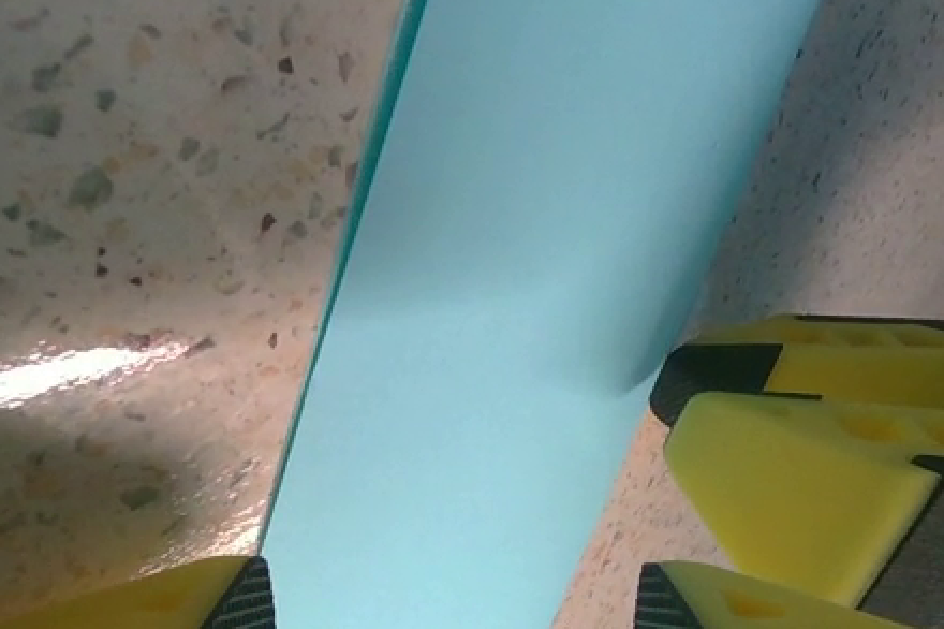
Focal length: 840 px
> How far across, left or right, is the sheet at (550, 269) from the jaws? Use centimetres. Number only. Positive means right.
+1.4
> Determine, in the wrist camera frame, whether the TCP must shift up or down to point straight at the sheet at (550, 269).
up
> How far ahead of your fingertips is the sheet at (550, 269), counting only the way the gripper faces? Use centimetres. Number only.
4.7
